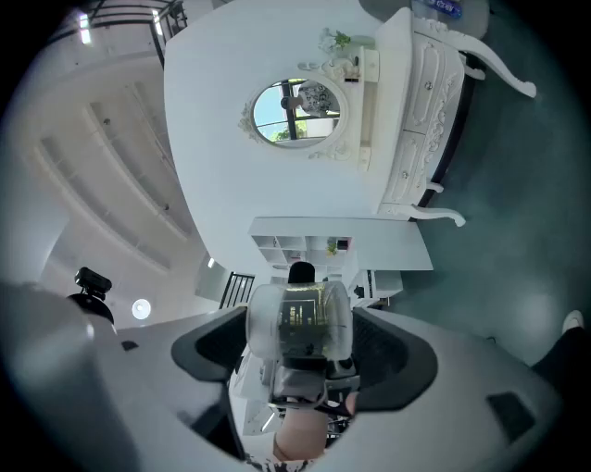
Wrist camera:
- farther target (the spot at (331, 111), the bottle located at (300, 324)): spot at (331, 111)
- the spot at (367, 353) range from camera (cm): 7.2
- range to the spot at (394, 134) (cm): 43.4
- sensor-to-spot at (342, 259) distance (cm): 176.2
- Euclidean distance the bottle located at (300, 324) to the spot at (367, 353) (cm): 5.1
